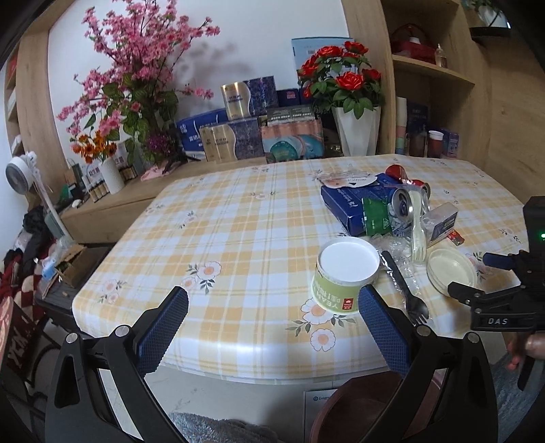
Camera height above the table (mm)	217
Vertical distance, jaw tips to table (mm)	114
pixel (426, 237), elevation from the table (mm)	25
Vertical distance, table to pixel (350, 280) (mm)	50
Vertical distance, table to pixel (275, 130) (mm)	99
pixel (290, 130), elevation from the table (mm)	94
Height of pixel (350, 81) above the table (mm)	242
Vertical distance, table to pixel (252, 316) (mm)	0
